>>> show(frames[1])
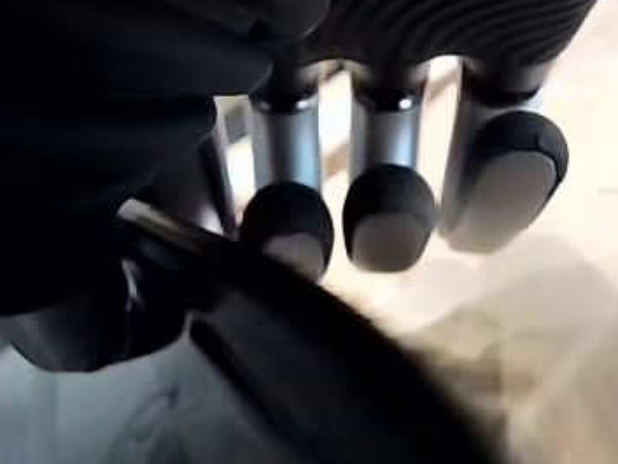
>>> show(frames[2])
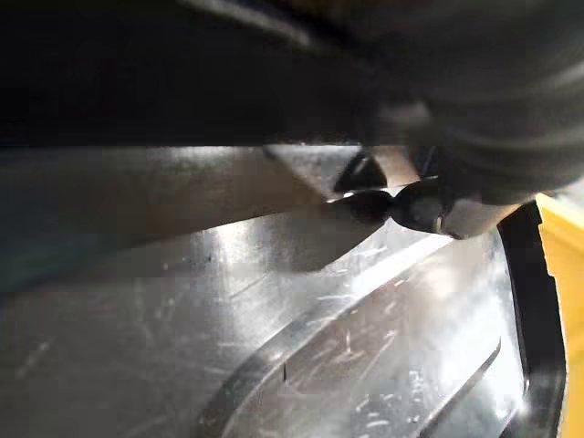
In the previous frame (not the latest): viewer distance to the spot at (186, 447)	11.4 centimeters.
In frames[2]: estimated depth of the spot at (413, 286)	11.6 centimeters.
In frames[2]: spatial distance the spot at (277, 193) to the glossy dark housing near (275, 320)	3.7 centimeters.
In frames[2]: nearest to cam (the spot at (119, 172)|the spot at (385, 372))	The spot at (119, 172).
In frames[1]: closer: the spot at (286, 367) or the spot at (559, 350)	The spot at (286, 367).
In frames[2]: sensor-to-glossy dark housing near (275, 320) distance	8.0 centimeters.
